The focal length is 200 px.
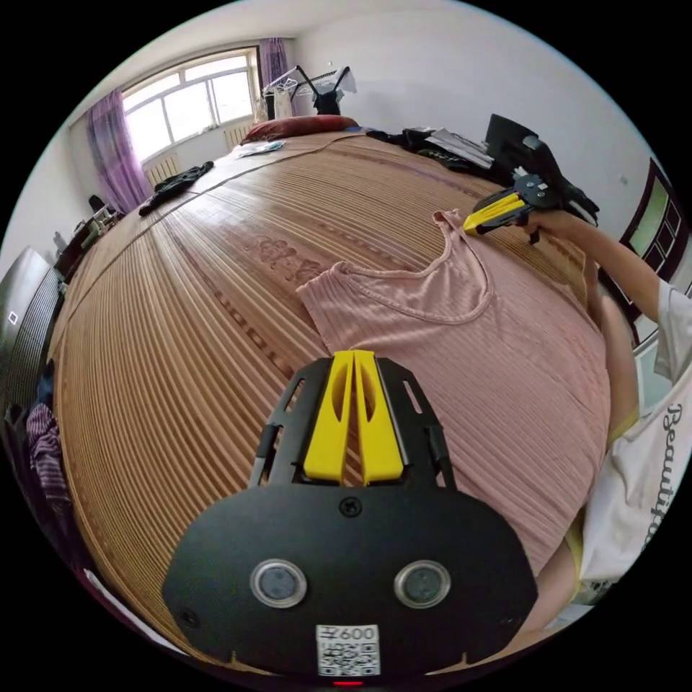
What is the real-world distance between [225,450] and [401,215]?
504 mm

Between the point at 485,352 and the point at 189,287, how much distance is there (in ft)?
1.561

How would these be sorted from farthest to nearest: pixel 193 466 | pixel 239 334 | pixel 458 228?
pixel 458 228 > pixel 239 334 > pixel 193 466

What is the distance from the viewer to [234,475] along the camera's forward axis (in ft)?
0.575

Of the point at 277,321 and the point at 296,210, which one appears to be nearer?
the point at 277,321

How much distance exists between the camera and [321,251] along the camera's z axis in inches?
12.12

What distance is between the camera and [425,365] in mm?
226

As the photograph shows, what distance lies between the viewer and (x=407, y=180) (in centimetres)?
46.6

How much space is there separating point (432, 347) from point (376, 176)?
580 millimetres

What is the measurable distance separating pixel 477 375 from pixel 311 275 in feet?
0.866

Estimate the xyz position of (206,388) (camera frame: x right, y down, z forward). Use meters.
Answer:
(-0.176, 0.042, 0.208)

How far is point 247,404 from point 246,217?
41.9 centimetres

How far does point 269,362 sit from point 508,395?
0.985ft

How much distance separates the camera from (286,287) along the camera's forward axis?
27.4cm

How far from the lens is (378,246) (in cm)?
31.7

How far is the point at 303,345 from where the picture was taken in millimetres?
237

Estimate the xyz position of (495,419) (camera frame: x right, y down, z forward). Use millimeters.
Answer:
(172, 79, 197)

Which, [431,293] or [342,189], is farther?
[342,189]

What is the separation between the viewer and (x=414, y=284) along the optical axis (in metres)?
0.266

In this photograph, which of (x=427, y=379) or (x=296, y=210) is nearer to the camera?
(x=427, y=379)

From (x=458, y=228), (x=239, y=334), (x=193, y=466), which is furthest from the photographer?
(x=458, y=228)

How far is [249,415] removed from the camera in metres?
0.200

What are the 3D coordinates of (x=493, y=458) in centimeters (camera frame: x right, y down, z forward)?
(16.3, 12.0, 17.9)
